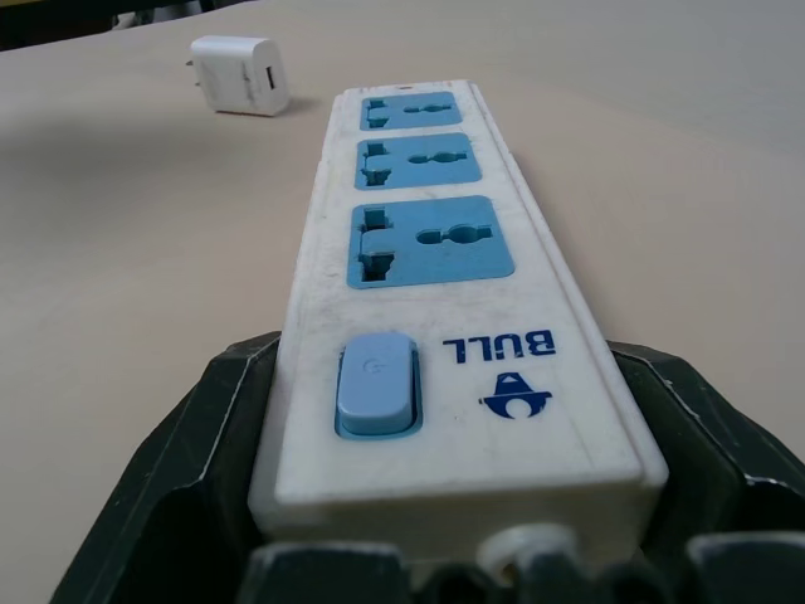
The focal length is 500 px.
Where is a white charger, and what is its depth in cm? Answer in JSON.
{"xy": [239, 69], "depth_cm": 27.0}
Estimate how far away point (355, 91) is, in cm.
18.7
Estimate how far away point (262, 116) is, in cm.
30.1
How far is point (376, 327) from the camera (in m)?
0.083
